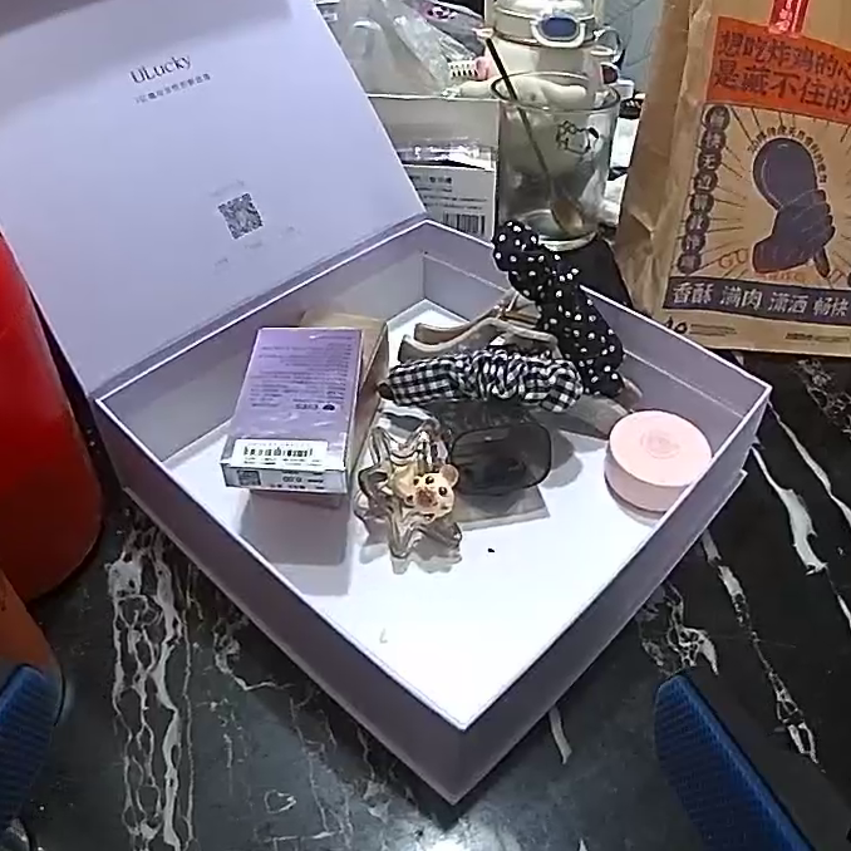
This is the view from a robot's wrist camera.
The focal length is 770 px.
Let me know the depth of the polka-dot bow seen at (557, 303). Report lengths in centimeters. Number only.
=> 33.8
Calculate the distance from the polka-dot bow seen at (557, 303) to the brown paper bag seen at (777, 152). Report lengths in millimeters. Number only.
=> 157
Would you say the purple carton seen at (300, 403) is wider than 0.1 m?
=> no
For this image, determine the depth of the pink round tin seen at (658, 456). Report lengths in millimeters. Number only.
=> 334
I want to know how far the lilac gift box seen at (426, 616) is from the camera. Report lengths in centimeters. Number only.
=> 30.9
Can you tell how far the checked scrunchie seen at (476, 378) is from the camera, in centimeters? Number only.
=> 35.0
